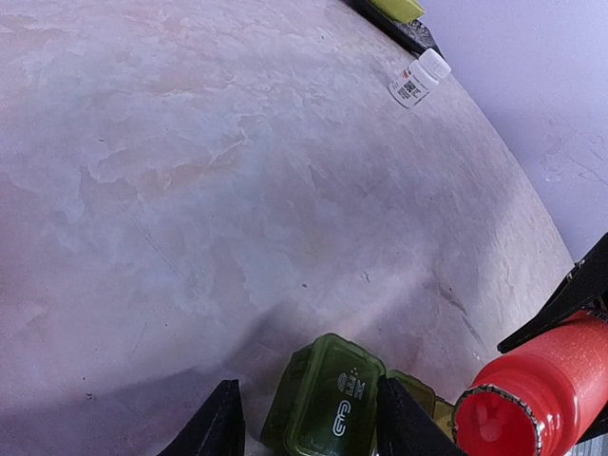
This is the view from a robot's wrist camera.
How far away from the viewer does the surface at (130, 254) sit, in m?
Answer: 0.102
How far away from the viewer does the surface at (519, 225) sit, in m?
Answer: 0.352
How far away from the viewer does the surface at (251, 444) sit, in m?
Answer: 0.093
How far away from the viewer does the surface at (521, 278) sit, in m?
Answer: 0.281
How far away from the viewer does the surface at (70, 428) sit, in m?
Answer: 0.066
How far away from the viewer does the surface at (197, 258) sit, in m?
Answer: 0.115
